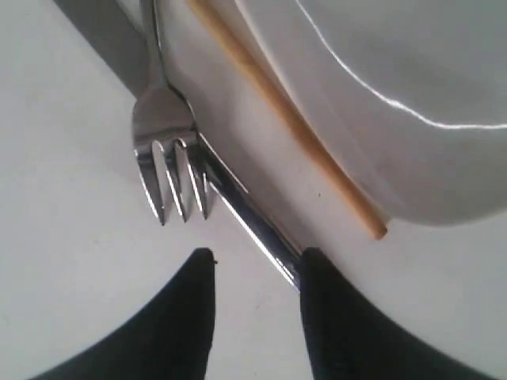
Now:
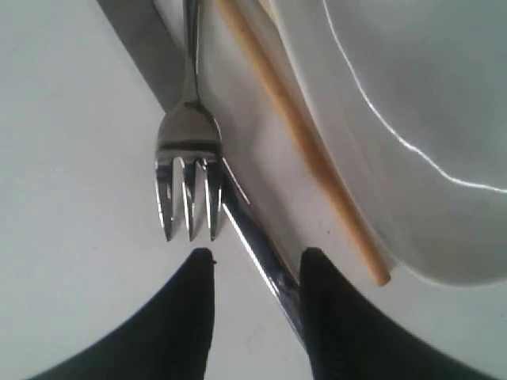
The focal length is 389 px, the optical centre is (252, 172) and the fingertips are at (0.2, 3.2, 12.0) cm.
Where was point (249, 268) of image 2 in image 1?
[248, 242]
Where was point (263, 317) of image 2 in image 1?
[268, 289]
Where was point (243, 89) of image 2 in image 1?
[210, 63]
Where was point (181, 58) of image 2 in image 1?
[143, 42]
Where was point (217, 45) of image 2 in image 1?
[177, 21]
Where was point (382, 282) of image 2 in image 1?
[379, 235]
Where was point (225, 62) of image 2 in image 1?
[189, 39]
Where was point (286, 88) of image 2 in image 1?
[254, 58]
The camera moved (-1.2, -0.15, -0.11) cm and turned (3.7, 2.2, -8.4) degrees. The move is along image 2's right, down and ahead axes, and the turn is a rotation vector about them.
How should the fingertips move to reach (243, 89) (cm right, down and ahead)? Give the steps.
In image 1: (210, 63)
Lens distortion: small
Corrected for the turn = (210, 63) rotated by (-3.7, -2.2, 8.4) degrees = (210, 83)
Parallax in x = 210 − 243 = -33 px
Pixels from centre = 210 − 252 = -42 px
Depth = (focal length × move right − pixels from centre × move ahead) / parallax = (389 × (-1.2) − (-42) × (-0.11)) / (-33) = (-466.8 − 4.62) / (-33) = -471.42 / (-33) = 14.3 cm
Right of the camera = (x − centre x) × depth / focal length = (243 − 252) × 14.3 / 389 = -0.3 cm
Down from the camera = (y − centre y) × depth / focal length = (89 − 172) × 14.3 / 389 = -3.1 cm
From the fingertips = (right, down, depth) − fingertips = (-0.3, -3.1, 14.3) − (0.2, 3.2, 12.0) = (-0.5, -6.3, 2.3) cm
Is that point where the fingertips would close? no
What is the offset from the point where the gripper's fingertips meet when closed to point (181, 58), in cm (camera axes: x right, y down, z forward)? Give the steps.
In image 1: (143, 42)
Lens distortion: small
Corrected for the turn = (143, 42) rotated by (-3.7, -2.2, 8.4) degrees = (147, 53)
Parallax in x = 147 − 181 = -34 px
Pixels from centre = 147 − 252 = -105 px
Depth = (focal length × move right − pixels from centre × move ahead) / parallax = (389 × (-1.2) − (-105) × (-0.11)) / (-34) = (-466.8 − 11.55) / (-34) = -478.35 / (-34) = 14.1 cm
Right of the camera = (x − centre x) × depth / focal length = (181 − 252) × 14.1 / 389 = -2.6 cm
Down from the camera = (y − centre y) × depth / focal length = (58 − 172) × 14.1 / 389 = -4.1 cm
From the fingertips = (right, down, depth) − fingertips = (-2.6, -4.1, 14.1) − (0.2, 3.2, 12.0) = (-2.8, -7.3, 2.1) cm
Is that point where the fingertips would close? no
